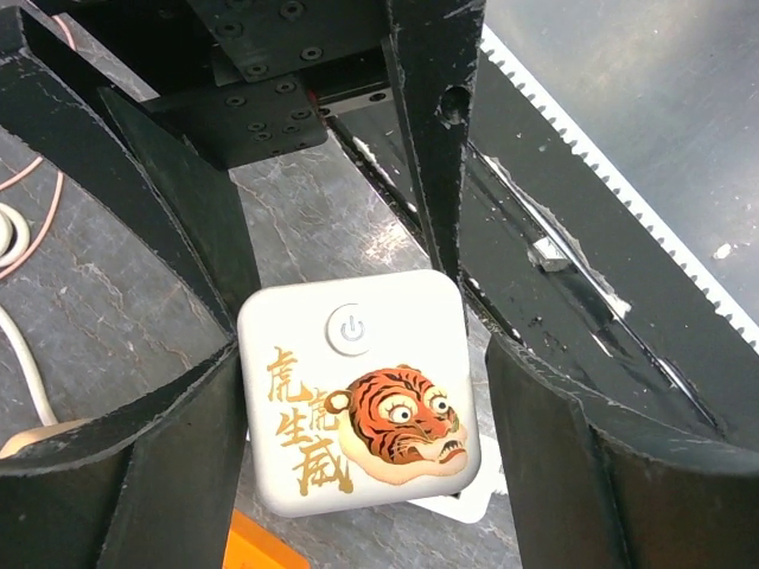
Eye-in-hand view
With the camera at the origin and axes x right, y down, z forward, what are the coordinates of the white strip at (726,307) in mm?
(225, 14, 332)
